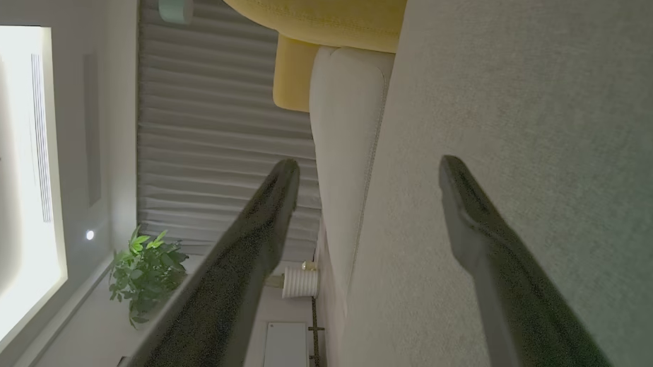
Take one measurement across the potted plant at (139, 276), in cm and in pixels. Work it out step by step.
True size ≈ 69.4 cm
Edges: (119, 300), (170, 242)
Apparent size = √((170 - 119)² + (300 - 242)²) = 77 px
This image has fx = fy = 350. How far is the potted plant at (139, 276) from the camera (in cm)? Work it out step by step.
Depth = focal length × true size / apparent size = 350 × 69.4 / 77 = 315.5 cm
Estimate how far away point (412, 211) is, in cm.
29.3
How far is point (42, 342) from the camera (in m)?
2.797
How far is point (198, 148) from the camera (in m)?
3.882
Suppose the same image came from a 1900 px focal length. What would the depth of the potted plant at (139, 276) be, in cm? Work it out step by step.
Depth = focal length × true size / apparent size = 1900 × 69.4 / 77 = 1712.5 cm
